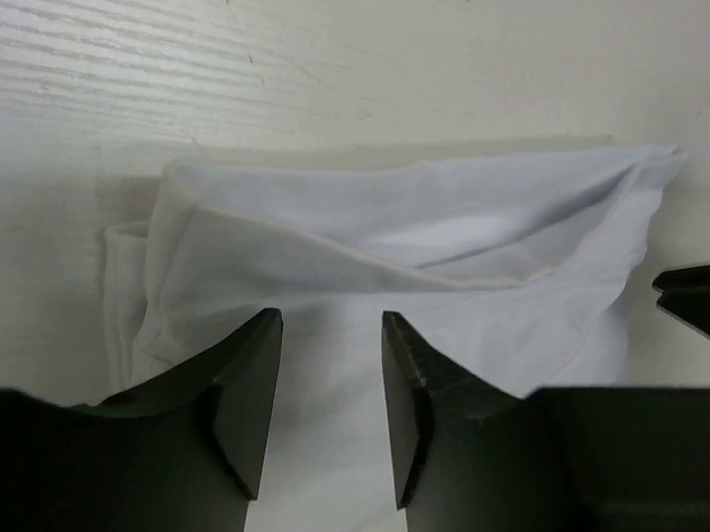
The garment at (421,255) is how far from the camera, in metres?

0.189 metres

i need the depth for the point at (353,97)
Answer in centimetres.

16.7 centimetres

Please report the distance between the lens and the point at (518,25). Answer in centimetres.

20.4 centimetres

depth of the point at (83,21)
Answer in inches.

4.6 inches

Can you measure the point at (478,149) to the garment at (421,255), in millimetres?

61 millimetres

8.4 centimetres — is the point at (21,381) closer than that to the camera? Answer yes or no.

no

